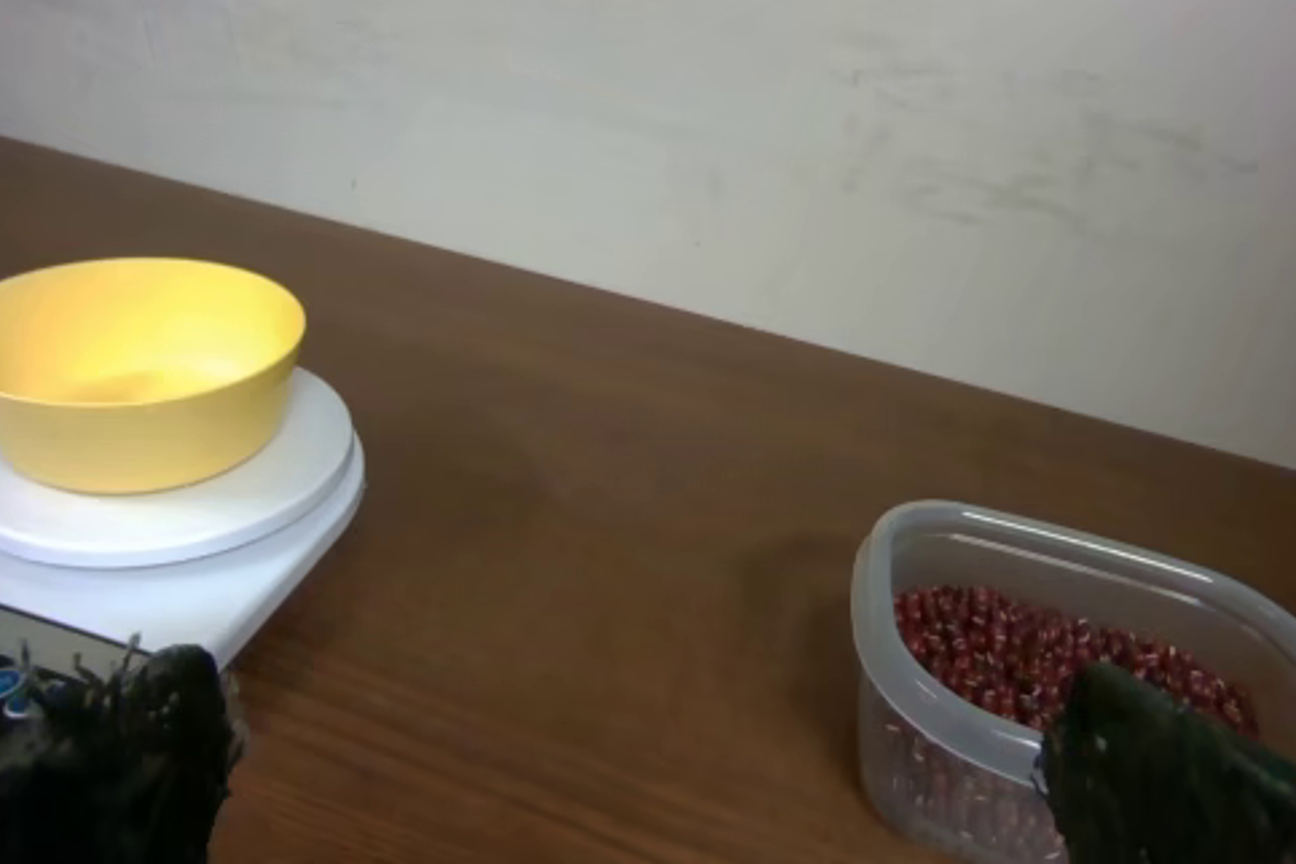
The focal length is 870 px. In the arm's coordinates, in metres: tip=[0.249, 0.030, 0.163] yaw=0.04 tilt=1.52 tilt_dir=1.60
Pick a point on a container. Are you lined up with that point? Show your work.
Container: at (945, 755)
Spot straight below the gripper: below the image
Gap right in the image: about 0.105 m
Gap up in the image: about 0.103 m
Image right, in the arm's axes = (cos(yaw), sin(yaw)) = (cos(0.04), sin(0.04)) = (0.999, 0.040)
Image up, in the arm's axes = (-sin(yaw), cos(yaw)) = (-0.040, 0.999)
Move = gap right * image right + gap up * image up = 0.105 * (0.999, 0.040) + 0.103 * (-0.040, 0.999) = (0.101, 0.107) m
New position = tip + move = (0.249, 0.030) + (0.101, 0.107) = (0.350, 0.137) m
Length of the move = sqrt(0.101^2 + 0.107^2) = 0.147 m
Lined up (within 0.02 m)? 0.147 >= 0.02, so no
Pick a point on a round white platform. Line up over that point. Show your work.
Round white platform: at (52, 527)
Spot straight below the gripper: below the image
Gap right in the image: about -0.182 m
Gap up in the image: about 0.166 m
Image right, in the arm's axes = (cos(yaw), sin(yaw)) = (cos(0.04), sin(0.04)) = (0.999, 0.040)
Image up, in the arm's axes = (-sin(yaw), cos(yaw)) = (-0.040, 0.999)
Move = gap right * image right + gap up * image up = -0.182 * (0.999, 0.040) + 0.166 * (-0.040, 0.999) = (-0.188, 0.159) m
New position = tip + move = (0.249, 0.030) + (-0.188, 0.159) = (0.061, 0.189) m
Length of the move = sqrt((-0.188)^2 + 0.159^2) = 0.246 m
Lined up before the move (within 0.02 m)? 0.246 >= 0.02, so no
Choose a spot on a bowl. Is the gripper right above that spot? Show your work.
Bowl: at (116, 358)
Spot straight below the gripper: below the image
Gap right in the image: about -0.209 m
Gap up in the image: about 0.259 m
Image right, in the arm's axes = (cos(yaw), sin(yaw)) = (cos(0.04), sin(0.04)) = (0.999, 0.040)
Image up, in the arm's axes = (-sin(yaw), cos(yaw)) = (-0.040, 0.999)
Move = gap right * image right + gap up * image up = -0.209 * (0.999, 0.040) + 0.259 * (-0.040, 0.999) = (-0.219, 0.250) m
New position = tip + move = (0.249, 0.030) + (-0.219, 0.250) = (0.030, 0.280) m
Length of the move = sqrt((-0.219)^2 + 0.250^2) = 0.332 m
Lined up (within 0.02 m)? 0.332 >= 0.02, so no
